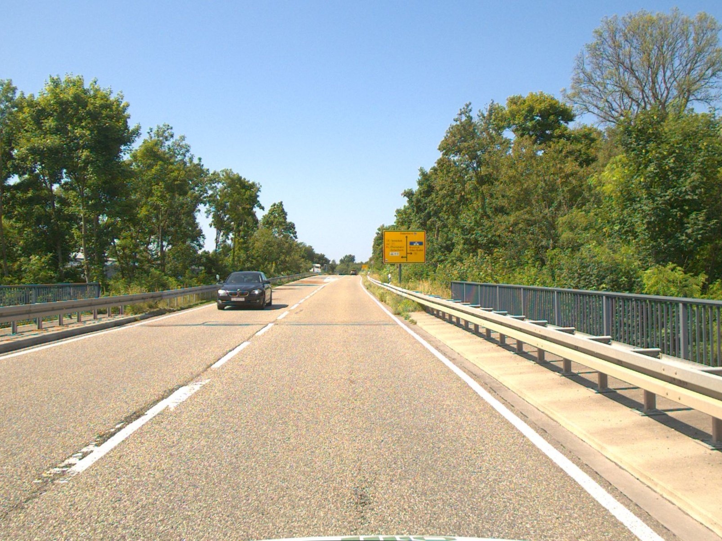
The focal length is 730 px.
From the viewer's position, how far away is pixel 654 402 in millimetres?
7241

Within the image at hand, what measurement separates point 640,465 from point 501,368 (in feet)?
16.4

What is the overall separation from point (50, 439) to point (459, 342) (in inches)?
360

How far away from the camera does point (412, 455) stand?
19.2ft

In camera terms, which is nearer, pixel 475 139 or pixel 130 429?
pixel 130 429

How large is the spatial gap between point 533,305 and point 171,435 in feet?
34.0

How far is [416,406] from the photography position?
7.95 metres

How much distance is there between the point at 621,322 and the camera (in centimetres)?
1035

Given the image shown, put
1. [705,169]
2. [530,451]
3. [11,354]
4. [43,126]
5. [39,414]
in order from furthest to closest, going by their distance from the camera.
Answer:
[43,126] → [705,169] → [11,354] → [39,414] → [530,451]

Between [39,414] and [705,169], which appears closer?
[39,414]

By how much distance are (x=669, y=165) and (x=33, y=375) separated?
73.2 feet

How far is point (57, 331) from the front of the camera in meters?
16.5

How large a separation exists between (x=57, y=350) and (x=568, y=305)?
928 cm

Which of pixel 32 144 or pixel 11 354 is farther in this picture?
pixel 32 144

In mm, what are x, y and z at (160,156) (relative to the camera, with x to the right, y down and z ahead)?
(-14600, -7957, 53128)

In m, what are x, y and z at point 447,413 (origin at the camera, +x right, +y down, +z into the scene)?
(0.90, 1.42, 7.56)

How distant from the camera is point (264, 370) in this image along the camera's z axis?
1075 centimetres

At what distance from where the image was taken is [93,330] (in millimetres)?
17950

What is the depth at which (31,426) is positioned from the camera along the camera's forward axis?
6.84 metres

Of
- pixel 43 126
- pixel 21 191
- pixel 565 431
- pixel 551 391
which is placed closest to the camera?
pixel 565 431

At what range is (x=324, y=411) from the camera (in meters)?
7.69

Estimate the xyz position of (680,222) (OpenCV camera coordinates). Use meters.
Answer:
(11.21, -1.62, 25.56)

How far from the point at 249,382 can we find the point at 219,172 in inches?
2651
